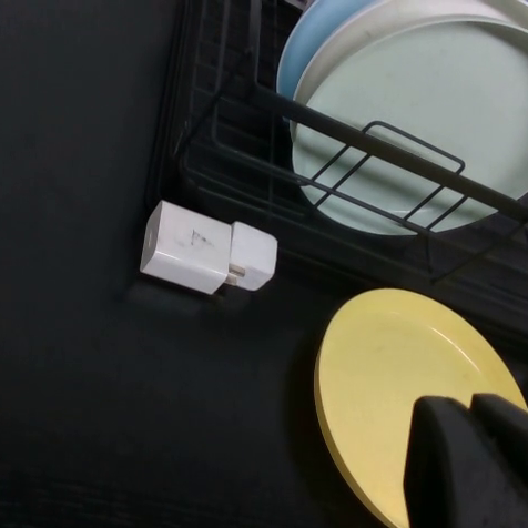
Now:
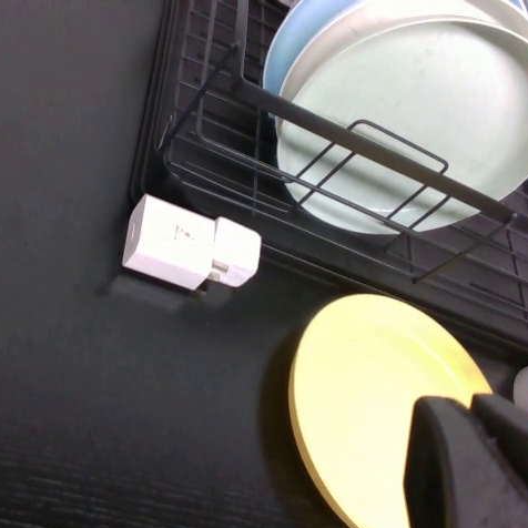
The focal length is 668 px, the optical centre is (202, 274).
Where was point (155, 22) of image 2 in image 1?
[168, 29]
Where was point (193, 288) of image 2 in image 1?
[211, 293]
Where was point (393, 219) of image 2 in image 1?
[410, 220]
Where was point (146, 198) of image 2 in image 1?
[163, 203]
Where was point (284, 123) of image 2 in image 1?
[298, 127]
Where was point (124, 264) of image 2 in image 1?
[142, 270]
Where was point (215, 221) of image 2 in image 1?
[231, 225]
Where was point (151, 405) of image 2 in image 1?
[171, 410]
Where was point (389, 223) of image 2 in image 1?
[407, 224]
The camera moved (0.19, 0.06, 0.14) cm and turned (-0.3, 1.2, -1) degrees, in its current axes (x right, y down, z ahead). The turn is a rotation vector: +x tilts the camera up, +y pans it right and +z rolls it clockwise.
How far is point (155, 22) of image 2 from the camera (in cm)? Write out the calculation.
In image 1: (168, 29)
Lens distortion: small
Corrected for the turn = (168, 29) rotated by (0.3, -1.2, 1) degrees = (158, 24)
Disparity in x = 158 − 155 = 3 px, too small to triangulate
Depth ≈ 60.2 cm
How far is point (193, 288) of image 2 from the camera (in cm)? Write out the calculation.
In image 1: (211, 293)
Lens distortion: small
Corrected for the turn = (211, 293) rotated by (0.3, -1.2, 1) degrees = (197, 290)
Disparity in x = 197 − 193 = 4 px, too small to triangulate
Depth ≈ 46.2 cm
